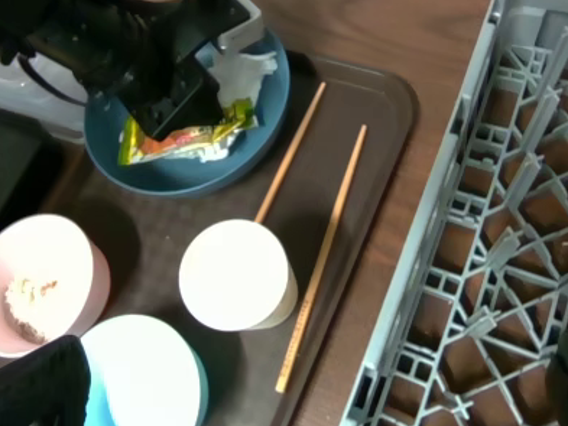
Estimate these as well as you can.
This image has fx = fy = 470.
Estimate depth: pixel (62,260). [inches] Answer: 16.9 inches
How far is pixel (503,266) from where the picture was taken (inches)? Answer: 13.6 inches
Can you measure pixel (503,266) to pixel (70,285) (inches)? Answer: 14.3 inches
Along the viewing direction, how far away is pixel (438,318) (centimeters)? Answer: 35.1 centimeters
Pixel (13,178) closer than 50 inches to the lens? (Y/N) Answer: Y
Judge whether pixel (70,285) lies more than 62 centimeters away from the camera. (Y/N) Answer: N
